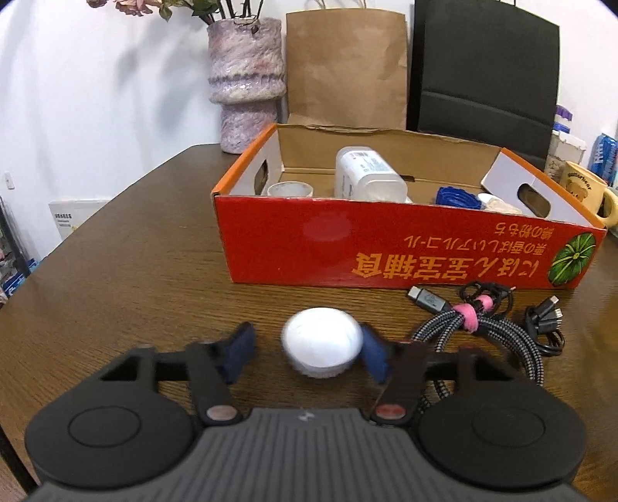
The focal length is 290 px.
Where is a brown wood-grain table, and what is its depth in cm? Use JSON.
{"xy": [135, 270], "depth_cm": 21.7}
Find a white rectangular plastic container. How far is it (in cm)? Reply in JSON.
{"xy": [367, 176], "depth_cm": 20.7}
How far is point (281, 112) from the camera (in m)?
0.488
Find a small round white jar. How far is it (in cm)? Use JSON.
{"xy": [323, 342], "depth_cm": 13.3}
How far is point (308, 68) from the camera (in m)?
0.411
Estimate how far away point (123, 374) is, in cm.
7.4
